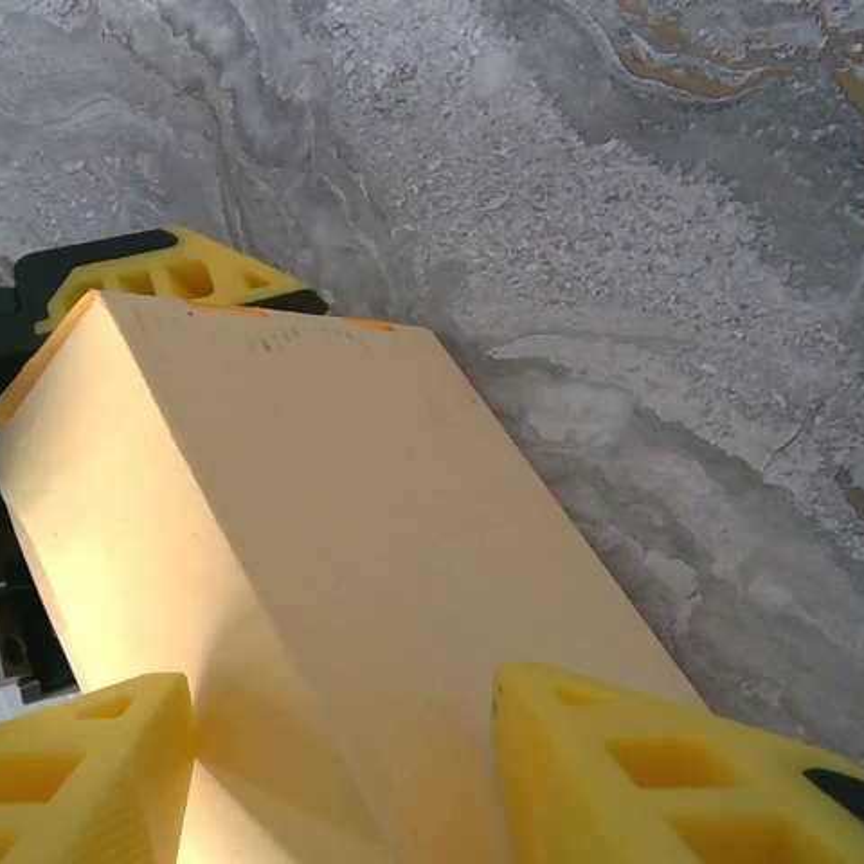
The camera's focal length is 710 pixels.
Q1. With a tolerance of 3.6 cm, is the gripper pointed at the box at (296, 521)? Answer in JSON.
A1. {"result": true}

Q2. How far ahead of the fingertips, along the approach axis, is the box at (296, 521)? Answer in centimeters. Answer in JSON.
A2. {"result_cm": 1.9}

